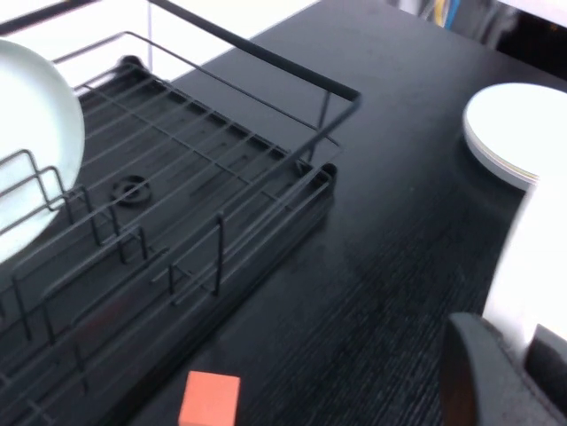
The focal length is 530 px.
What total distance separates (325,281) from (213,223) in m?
0.160

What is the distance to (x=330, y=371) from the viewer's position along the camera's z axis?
45.0 centimetres

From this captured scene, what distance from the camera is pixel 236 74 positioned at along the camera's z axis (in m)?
0.757

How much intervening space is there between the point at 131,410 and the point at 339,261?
23.8cm

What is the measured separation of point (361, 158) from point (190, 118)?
21.5 cm

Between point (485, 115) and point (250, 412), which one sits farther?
point (485, 115)

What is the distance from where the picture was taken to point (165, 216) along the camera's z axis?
0.537 metres

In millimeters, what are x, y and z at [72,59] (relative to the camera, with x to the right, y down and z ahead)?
(-242, -188, 629)

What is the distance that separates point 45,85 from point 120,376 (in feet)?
0.790

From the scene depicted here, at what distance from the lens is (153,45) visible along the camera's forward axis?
0.684 meters

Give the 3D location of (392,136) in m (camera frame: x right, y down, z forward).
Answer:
(0.146, -0.109, 0.696)

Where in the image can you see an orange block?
[210,399]

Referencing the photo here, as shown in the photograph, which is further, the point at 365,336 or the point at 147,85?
the point at 147,85

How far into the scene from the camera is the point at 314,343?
1.533 ft

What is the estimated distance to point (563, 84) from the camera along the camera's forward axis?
2.773 ft

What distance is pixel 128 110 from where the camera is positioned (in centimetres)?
64.9

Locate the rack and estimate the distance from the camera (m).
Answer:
[221,177], 0.588 m

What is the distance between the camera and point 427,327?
0.494 metres
